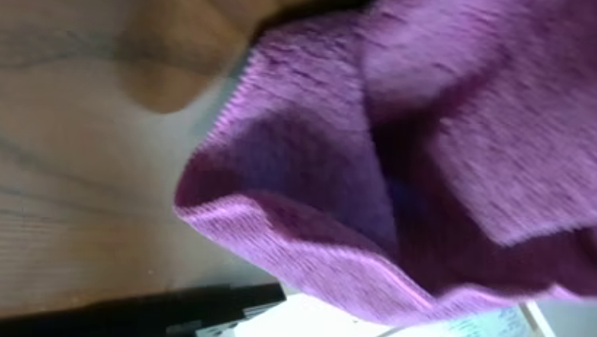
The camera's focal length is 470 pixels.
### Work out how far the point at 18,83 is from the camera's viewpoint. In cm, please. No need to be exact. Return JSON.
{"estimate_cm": 11}

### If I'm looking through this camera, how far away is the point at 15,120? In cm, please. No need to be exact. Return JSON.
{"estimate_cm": 12}

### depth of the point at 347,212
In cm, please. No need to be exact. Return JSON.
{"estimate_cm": 15}

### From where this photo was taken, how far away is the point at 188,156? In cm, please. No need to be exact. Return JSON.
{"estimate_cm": 18}

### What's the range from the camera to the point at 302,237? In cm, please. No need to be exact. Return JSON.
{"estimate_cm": 12}

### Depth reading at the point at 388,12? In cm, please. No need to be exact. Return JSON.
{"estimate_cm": 12}

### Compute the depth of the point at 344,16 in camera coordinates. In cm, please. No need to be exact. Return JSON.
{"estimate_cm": 12}

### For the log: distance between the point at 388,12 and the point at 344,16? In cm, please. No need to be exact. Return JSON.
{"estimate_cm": 1}

